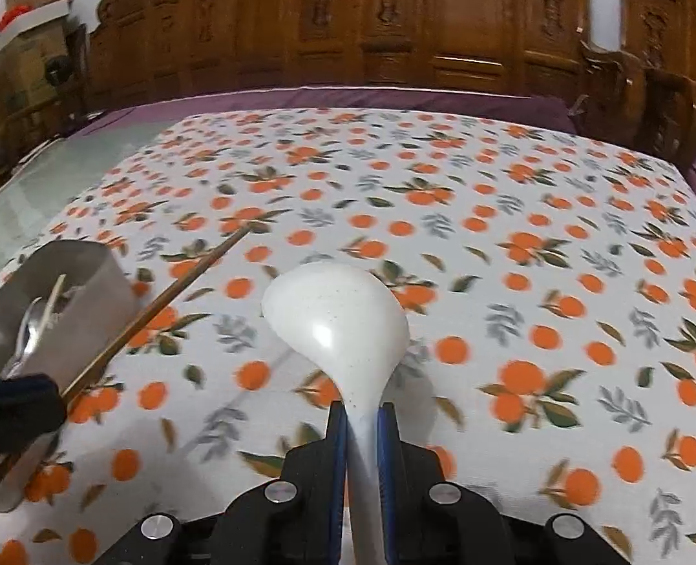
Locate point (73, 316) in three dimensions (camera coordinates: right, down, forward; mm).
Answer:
(-180, 18, 215)

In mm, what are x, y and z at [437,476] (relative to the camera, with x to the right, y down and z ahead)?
(21, 46, 85)

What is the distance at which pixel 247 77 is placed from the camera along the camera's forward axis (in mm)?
1271

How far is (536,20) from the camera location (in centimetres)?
87.0

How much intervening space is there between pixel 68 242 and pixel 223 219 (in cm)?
14.9

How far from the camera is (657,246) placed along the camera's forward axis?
0.946 feet

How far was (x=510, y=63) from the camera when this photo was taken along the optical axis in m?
0.957

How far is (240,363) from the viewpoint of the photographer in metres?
0.236

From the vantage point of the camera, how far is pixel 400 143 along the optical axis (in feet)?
1.529

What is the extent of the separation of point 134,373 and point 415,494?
0.738 feet

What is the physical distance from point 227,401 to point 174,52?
163.4cm

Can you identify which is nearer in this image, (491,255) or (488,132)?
(491,255)

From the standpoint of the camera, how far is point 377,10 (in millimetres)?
1024

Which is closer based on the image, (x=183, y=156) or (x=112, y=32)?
(x=183, y=156)

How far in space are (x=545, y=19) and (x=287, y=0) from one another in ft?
2.695

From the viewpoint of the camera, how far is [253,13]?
1.154 metres

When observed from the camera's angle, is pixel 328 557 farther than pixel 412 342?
No
